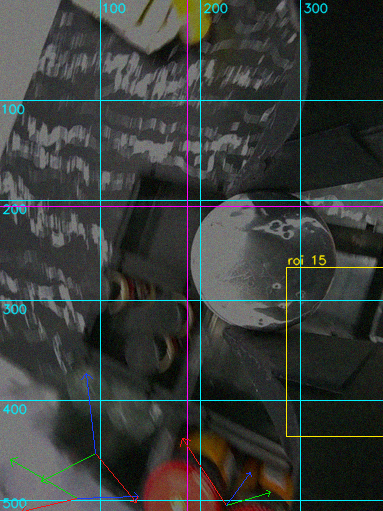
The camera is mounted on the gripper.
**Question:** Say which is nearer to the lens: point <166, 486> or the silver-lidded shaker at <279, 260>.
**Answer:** The silver-lidded shaker at <279, 260>

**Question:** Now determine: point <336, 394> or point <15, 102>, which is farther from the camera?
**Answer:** Point <15, 102>

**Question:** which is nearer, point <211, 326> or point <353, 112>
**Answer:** Point <353, 112>

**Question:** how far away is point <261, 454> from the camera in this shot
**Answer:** 30.0 centimeters

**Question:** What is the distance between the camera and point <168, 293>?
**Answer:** 33.7 centimeters

